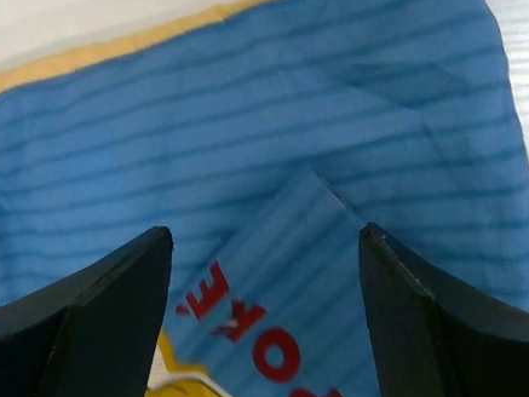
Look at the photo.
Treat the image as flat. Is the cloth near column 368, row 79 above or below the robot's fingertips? above
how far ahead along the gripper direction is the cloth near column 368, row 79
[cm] 5.5 cm
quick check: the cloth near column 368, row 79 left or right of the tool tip right
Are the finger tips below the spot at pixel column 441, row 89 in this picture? yes
